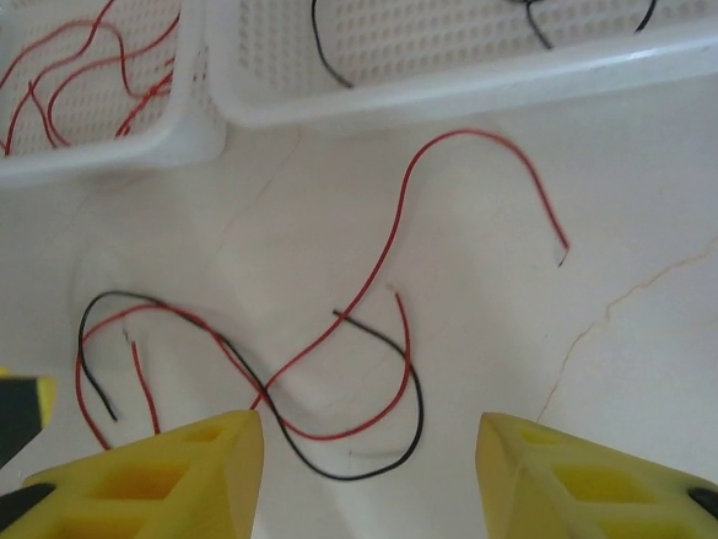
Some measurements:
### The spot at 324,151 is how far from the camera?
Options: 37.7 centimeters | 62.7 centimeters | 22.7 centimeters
37.7 centimeters

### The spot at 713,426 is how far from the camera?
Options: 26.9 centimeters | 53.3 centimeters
26.9 centimeters

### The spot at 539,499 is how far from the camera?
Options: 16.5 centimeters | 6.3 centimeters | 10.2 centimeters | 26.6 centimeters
6.3 centimeters

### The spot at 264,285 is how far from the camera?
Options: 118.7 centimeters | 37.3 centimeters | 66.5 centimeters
37.3 centimeters

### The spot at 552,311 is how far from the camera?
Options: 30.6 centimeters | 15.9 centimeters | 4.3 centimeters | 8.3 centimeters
30.6 centimeters

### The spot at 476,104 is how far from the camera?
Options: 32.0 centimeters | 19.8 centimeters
32.0 centimeters

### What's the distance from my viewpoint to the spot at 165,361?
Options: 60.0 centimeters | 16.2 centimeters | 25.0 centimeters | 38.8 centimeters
38.8 centimeters

